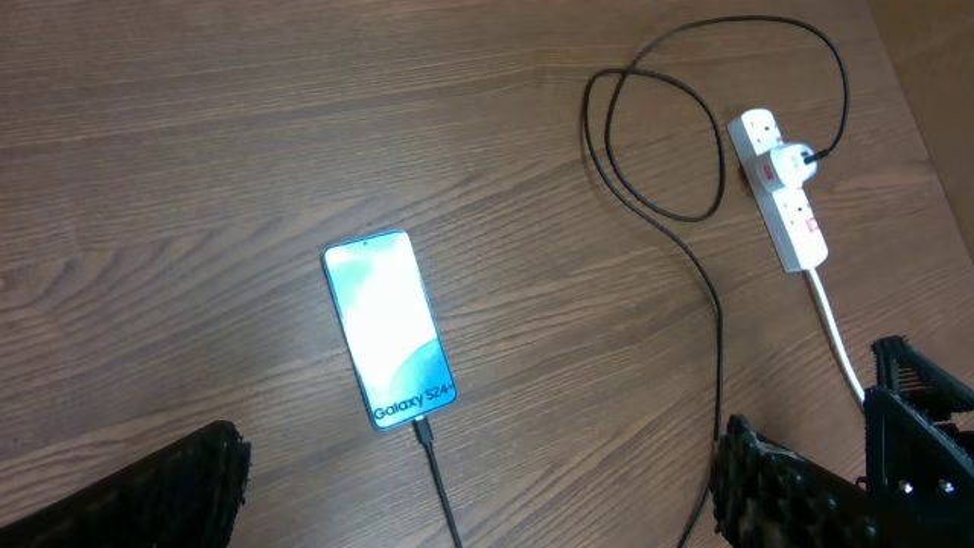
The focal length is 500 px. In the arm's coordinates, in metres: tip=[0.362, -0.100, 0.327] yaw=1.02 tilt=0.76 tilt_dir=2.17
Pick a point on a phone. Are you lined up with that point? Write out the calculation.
Phone: pixel (407, 385)
Spot straight below the gripper: (335, 399)
Offset right in the image ~ 0.056 m
Offset up in the image ~ 0.012 m
Image right, in the arm's axes = (cos(yaw), sin(yaw)) = (cos(1.02), sin(1.02)) = (0.523, 0.852)
Image up, in the arm's axes = (-sin(yaw), cos(yaw)) = (-0.852, 0.523)
Move = offset right * image right + offset up * image up = 0.056 * (0.523, 0.852) + 0.012 * (-0.852, 0.523) = (0.019, 0.054) m
Target = tip + move = (0.362, -0.100) + (0.019, 0.054) = (0.381, -0.046) m
Distance to move = sqrt(0.019**2 + 0.054**2) = 0.057 m
Lined up (within 0.02 m)? 0.057 >= 0.02, so no
